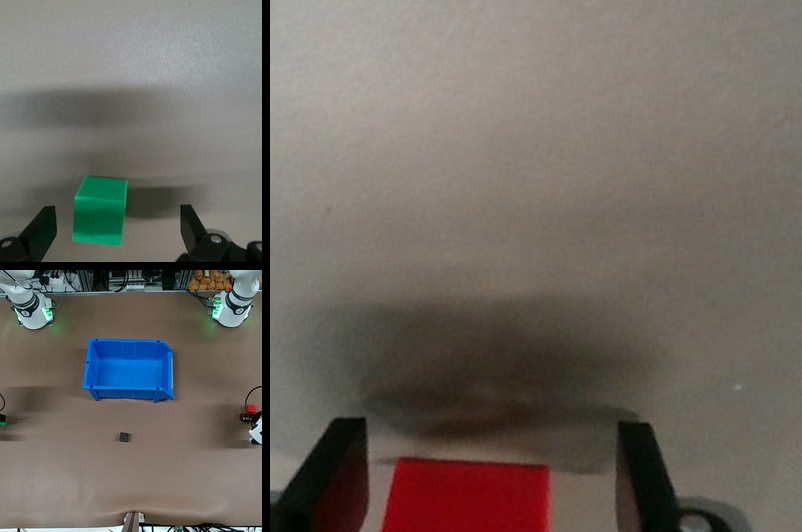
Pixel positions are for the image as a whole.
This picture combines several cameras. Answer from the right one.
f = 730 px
From the camera, how far is point (x=340, y=125)? -> roughly 11.7 centimeters
What distance separates point (x=340, y=125) from point (x=271, y=138)? -> roughly 1.2 centimeters
Give the depth of point (x=684, y=50) relative to the camera. -> roughly 10.7 centimeters
camera distance: point (x=799, y=373) less than point (x=331, y=5)? Yes or no? -> no
From this vantage point, how far off is point (x=318, y=341)? -> roughly 14.4 centimeters
Distance, point (x=799, y=373) to point (x=527, y=225)? -> roughly 6.2 centimeters
Can you tell how far point (x=271, y=138) is from the camera? -> roughly 11.9 centimeters
